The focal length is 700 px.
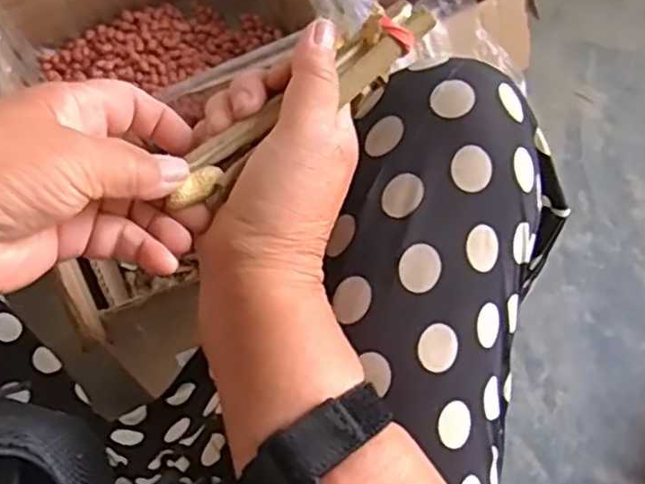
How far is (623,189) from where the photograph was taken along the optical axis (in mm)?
931

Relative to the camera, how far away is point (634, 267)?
34.73 inches

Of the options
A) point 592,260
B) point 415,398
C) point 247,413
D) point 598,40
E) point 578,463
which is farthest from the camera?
point 598,40

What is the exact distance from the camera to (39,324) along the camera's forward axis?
0.84m

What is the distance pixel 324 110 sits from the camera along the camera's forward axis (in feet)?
1.03

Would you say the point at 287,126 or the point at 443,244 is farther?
the point at 443,244

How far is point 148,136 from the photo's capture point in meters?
0.34

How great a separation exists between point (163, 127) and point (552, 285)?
0.65 metres

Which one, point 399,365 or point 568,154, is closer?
point 399,365

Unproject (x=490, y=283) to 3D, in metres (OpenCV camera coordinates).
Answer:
(0.084, 0.021, 0.356)

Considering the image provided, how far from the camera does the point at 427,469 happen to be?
290mm

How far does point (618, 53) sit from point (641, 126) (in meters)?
0.12

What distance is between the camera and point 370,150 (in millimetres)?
382

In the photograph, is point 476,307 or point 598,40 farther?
point 598,40

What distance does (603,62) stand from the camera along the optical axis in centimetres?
101.3

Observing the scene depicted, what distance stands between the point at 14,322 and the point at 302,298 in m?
0.28

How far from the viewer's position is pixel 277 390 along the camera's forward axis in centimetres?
28.2

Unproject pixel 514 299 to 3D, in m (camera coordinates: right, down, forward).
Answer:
(0.103, 0.031, 0.379)

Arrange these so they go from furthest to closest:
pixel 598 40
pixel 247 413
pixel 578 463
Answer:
1. pixel 598 40
2. pixel 578 463
3. pixel 247 413

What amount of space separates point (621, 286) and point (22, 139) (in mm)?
785

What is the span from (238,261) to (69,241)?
7.5 centimetres

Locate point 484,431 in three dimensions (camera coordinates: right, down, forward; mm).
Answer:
(82, 96, 355)

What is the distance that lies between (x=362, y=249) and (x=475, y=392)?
0.09 meters
